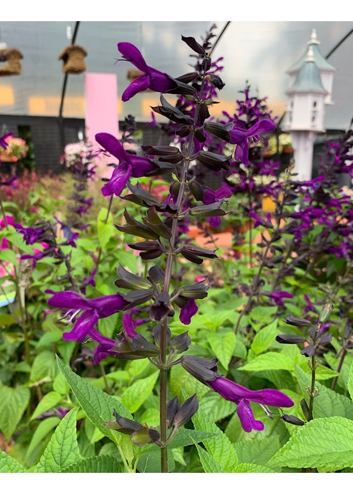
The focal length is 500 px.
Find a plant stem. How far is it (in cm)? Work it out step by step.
Location: (168, 284)
Opposite edges: (162, 471), (203, 73)
Size in pixels = √((203 - 162)² + (471 - 73)²) = 400 px
Actual size ≈ 22.5 cm
Depth = focal length · actual size / size in pixels = 500 · 22.5 / 400 = 28.1 cm
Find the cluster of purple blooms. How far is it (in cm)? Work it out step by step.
Location: (158, 230)
Opposite edges: (158, 355), (187, 38)
Size in pixels = √((187 - 158)² + (355 - 38)²) = 318 px
Actual size ≈ 18.3 cm
Depth = focal length · actual size / size in pixels = 500 · 18.3 / 318 = 28.8 cm
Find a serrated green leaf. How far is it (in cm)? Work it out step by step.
Location: (95, 402)
Opposite edges: (56, 357), (120, 441)
Size in pixels = √((120 - 56)² + (441 - 357)²) = 106 px
Actual size ≈ 6.1 cm
Depth = focal length · actual size / size in pixels = 500 · 6.1 / 106 = 28.8 cm
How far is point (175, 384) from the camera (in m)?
0.384
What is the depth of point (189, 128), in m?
0.289
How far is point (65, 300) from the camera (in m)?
0.274
